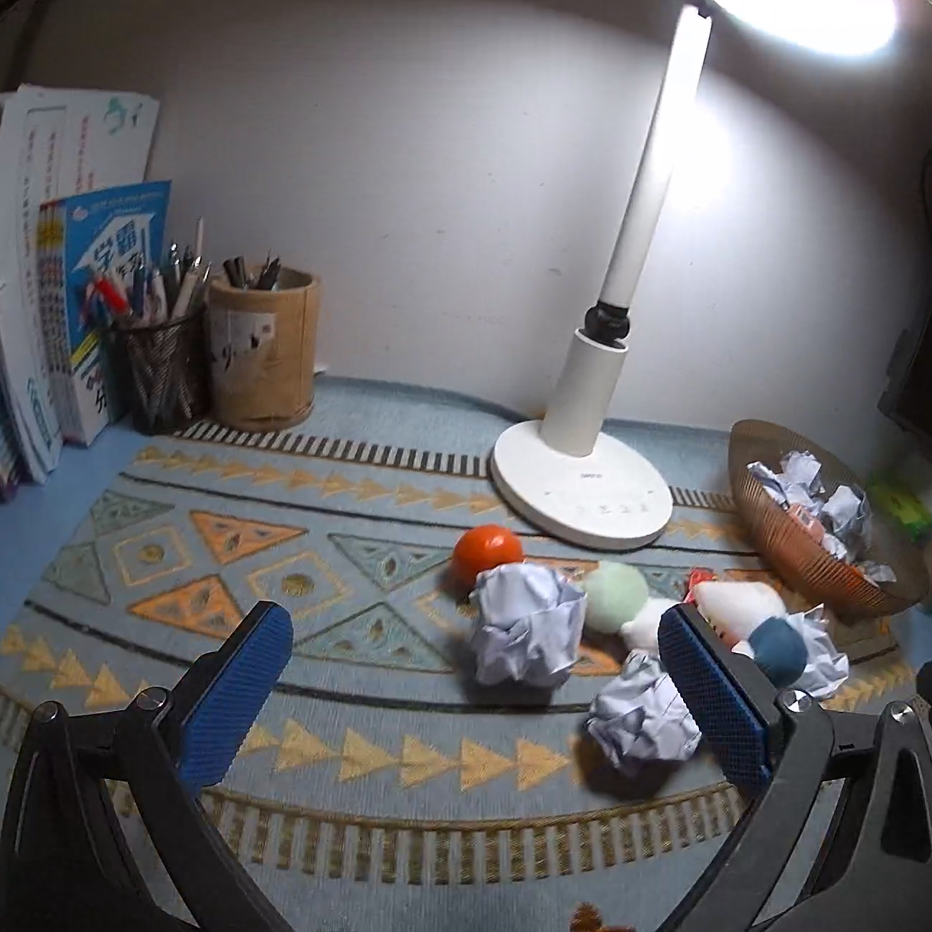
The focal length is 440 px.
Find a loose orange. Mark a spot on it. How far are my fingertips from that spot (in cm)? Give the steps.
Where the fingertips would meet: pixel (470, 592), depth ≈ 13.1 cm
Loose orange: pixel (486, 549), depth ≈ 23.6 cm
Ahead = object depth - fingertip depth = 23.6 - 13.1 = 10.5 cm
Right of the fingertips ≈ 0.9 cm
Down from the fingertips ≈ 0.4 cm
Straight-line distance = √(ahead² + right² + down²) = √(10.5² + 0.9² + 0.4²) = 10.5 cm
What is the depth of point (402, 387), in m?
0.418
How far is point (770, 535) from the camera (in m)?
0.279
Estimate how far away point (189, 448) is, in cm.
30.1
